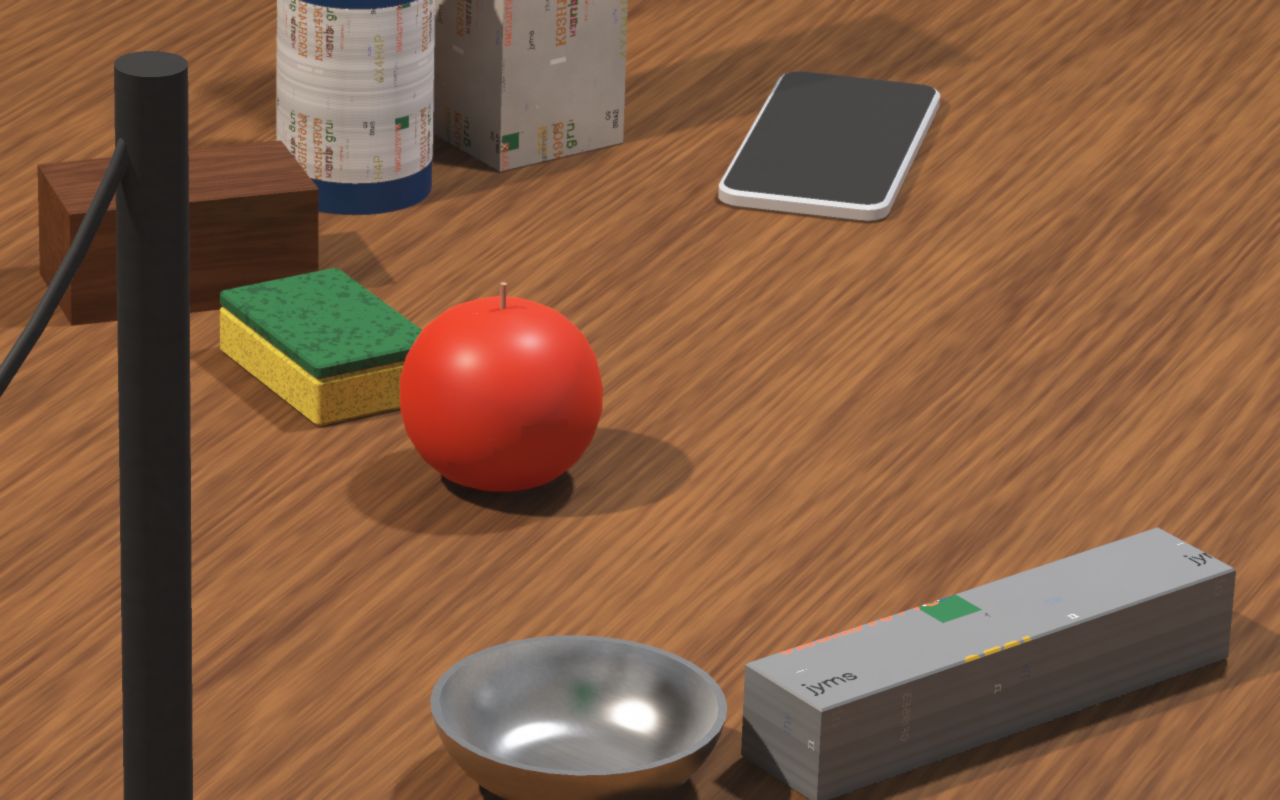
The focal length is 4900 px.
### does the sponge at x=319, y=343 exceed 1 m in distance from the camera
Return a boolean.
true

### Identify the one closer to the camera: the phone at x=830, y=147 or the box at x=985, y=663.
the box

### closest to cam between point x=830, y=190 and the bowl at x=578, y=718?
the bowl at x=578, y=718

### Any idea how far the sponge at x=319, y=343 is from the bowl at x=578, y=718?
0.3 m

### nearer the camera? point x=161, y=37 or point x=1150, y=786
point x=1150, y=786

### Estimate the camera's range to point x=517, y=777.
1.6 m

